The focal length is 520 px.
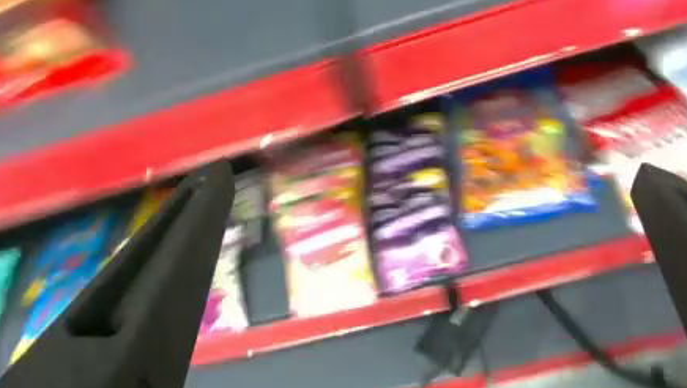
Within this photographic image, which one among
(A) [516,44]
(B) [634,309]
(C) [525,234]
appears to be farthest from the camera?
(B) [634,309]

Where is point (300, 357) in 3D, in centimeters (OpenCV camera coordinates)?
(-8.4, 33.6, 106.0)

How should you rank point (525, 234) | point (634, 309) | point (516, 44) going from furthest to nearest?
1. point (634, 309)
2. point (525, 234)
3. point (516, 44)

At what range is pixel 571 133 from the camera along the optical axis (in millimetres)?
655

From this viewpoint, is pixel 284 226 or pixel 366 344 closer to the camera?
pixel 284 226

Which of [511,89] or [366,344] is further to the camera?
[366,344]

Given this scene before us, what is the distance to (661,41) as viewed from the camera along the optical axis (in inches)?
25.36

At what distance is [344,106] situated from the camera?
32.8 cm

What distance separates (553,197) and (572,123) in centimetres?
12.1

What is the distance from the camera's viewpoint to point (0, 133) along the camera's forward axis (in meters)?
0.389

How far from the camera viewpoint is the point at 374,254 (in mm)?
690

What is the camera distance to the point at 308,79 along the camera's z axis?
32.1 cm

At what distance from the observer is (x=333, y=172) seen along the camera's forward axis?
2.489 feet

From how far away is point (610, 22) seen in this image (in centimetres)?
28.4

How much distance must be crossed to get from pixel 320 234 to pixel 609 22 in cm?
49.1

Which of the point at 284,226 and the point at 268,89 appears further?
the point at 284,226

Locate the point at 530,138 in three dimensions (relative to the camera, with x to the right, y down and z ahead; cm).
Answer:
(25.1, -7.4, 66.2)

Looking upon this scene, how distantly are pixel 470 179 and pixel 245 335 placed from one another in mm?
388

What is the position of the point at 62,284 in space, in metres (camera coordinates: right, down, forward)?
(-0.466, 0.153, 0.908)

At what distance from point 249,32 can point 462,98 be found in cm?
44.3

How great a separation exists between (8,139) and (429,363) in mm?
804

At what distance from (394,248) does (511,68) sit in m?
0.404

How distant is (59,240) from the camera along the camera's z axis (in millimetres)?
958
